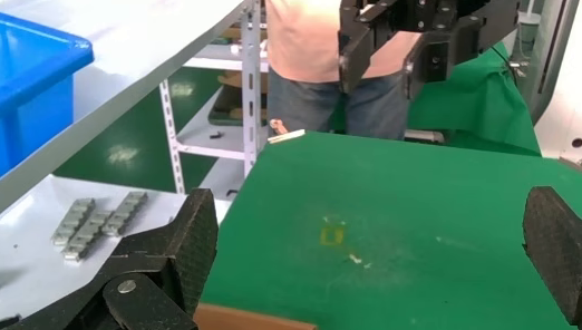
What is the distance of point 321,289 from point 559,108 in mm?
1622

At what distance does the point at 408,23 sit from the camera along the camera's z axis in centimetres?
34.9

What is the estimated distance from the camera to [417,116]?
140.3 centimetres

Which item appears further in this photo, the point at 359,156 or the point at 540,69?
the point at 540,69

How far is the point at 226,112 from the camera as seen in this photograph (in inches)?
79.01

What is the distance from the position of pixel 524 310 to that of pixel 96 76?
54.1 cm

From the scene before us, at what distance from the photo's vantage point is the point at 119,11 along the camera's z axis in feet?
2.006

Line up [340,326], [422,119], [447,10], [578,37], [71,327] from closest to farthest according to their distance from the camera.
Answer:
[71,327] → [447,10] → [340,326] → [422,119] → [578,37]

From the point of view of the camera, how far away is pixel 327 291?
23.74 inches

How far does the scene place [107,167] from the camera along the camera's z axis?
7.375 feet

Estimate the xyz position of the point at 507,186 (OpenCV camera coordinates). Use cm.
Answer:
(36.5, 3.6, 78.4)

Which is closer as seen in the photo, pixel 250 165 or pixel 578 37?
pixel 250 165

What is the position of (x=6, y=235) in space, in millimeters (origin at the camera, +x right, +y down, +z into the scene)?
(-483, 121, 869)

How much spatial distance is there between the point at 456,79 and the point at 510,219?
0.702 meters

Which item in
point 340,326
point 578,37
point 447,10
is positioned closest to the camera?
point 447,10

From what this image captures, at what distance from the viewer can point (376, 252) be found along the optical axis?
660mm

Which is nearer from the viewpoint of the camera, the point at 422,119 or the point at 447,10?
the point at 447,10

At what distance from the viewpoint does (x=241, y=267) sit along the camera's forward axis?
0.641m

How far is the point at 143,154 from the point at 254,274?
6.038ft

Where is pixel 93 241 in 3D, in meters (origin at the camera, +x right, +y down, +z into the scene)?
(-0.332, 0.130, 0.852)

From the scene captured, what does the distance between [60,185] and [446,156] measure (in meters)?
0.752

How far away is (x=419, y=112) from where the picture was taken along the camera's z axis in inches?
54.89

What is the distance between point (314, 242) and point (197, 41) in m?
0.307
